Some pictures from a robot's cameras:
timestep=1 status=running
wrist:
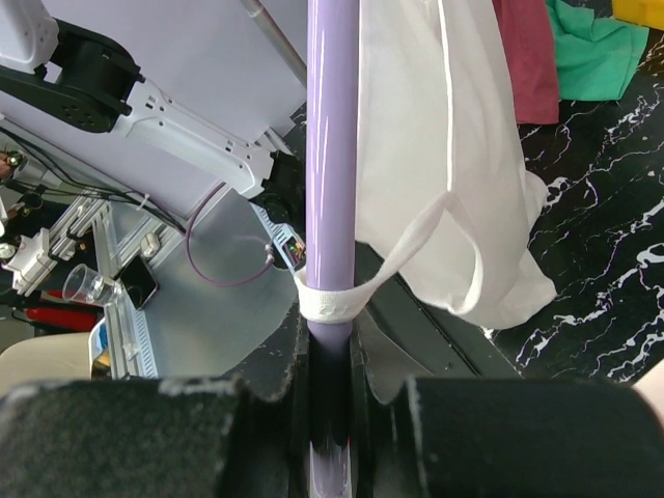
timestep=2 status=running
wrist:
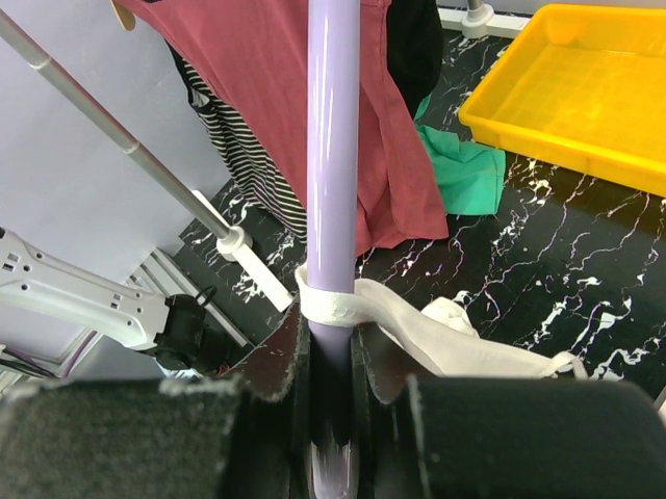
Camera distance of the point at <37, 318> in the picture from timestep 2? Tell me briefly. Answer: Around 71.8 centimeters.
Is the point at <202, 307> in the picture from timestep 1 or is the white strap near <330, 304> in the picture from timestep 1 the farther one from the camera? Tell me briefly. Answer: The point at <202, 307> in the picture from timestep 1 is the more distant one.
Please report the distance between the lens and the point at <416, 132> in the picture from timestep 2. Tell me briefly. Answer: Estimated at 49.1 centimeters.
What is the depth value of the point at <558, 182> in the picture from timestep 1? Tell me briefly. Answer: That's 49.9 centimeters.
